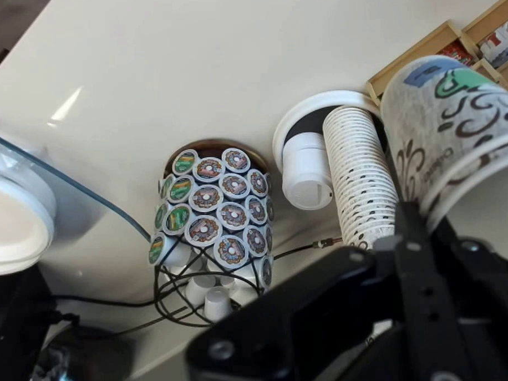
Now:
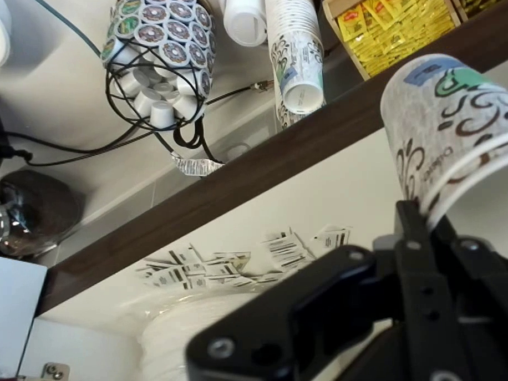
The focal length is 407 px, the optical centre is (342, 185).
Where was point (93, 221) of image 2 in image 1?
[143, 374]
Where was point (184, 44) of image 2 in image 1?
[242, 233]
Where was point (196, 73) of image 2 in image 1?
[255, 264]
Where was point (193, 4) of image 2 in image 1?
[248, 171]
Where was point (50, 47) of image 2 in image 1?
[95, 217]
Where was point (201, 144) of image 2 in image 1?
hidden
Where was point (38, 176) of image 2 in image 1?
[86, 331]
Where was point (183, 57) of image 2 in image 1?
[241, 253]
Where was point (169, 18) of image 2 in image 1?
[223, 200]
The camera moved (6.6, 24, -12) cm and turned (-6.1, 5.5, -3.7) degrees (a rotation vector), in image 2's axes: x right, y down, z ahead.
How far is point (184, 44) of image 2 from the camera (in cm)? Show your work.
Same point in image 1: (242, 233)
Lens distortion: small
With the camera's turn undone = (242, 233) rotated by (6.1, -5.5, 3.7) degrees = (199, 182)
Disparity in y = 182 - 44 = 138 px
Pixels from centre = 182 - 185 = -3 px
Depth = (focal length × move down - pixels from centre × move ahead) / disparity = (407 × 24 - (-3) × (-12)) / 138 = (9768 - 36) / 138 = 9732 / 138 = 70.5 cm
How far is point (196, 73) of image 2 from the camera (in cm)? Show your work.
Same point in image 1: (255, 264)
Lens distortion: small
With the camera's turn undone = (255, 264) rotated by (6.1, -5.5, 3.7) degrees = (211, 214)
Disparity in y = 214 - 73 = 141 px
Pixels from centre = 214 - 185 = 29 px
Depth = (focal length × move down - pixels from centre × move ahead) / disparity = (407 × 24 - 29 × (-12)) / 141 = (9768 - (-348)) / 141 = 10116 / 141 = 71.7 cm
